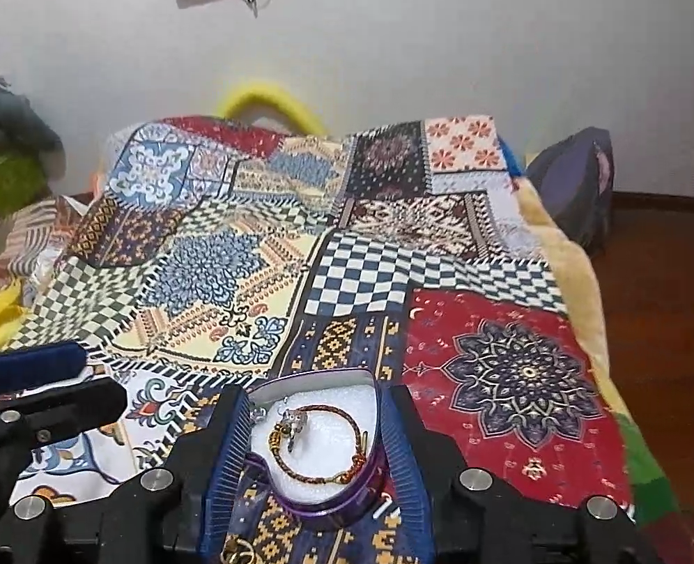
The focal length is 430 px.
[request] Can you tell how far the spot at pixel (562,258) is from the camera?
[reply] About 480mm
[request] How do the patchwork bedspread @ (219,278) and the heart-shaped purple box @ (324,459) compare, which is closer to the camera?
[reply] The heart-shaped purple box
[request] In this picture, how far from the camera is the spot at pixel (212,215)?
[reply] About 598mm
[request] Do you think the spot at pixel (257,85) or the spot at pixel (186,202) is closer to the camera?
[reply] The spot at pixel (186,202)
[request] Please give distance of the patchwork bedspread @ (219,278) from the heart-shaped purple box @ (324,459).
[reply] About 225mm
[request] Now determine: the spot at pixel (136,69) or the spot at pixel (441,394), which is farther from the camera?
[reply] The spot at pixel (136,69)
